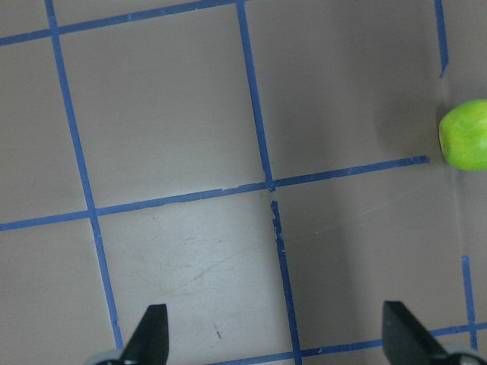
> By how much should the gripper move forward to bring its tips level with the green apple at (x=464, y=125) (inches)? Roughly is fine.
10
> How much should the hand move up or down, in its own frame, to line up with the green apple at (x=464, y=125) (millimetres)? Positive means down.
-96
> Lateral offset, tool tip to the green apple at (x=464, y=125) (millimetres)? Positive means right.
+234
